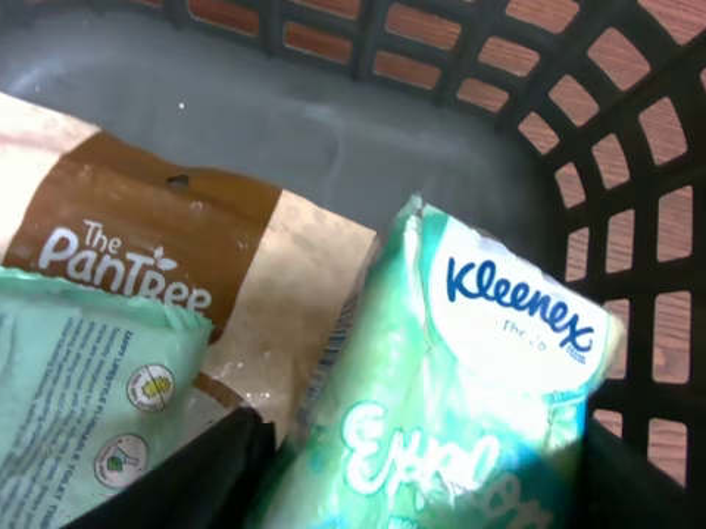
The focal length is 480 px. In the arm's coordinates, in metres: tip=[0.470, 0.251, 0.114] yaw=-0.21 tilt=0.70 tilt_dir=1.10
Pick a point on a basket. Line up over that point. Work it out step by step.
Basket: pixel (664, 221)
Spot straight below the gripper: (396, 434)
Gap right in the picture ~ 0.090 m
Gap up in the picture ~ 0.059 m
Picture right, in the arm's axes = (cos(yaw), sin(yaw)) = (cos(-0.21), sin(-0.21)) = (0.978, -0.208)
Picture up, in the arm's axes = (-sin(yaw), cos(yaw)) = (0.208, 0.978)
Move = gap right * picture right + gap up * picture up = 0.090 * (0.978, -0.208) + 0.059 * (0.208, 0.978) = (0.100, 0.039) m
Goal = tip + move = (0.470, 0.251) + (0.100, 0.039) = (0.570, 0.290) m
Length of the move = sqrt(0.100**2 + 0.039**2) = 0.107 m
Lined up before the move (within 0.02 m)? 0.107 >= 0.02, so no
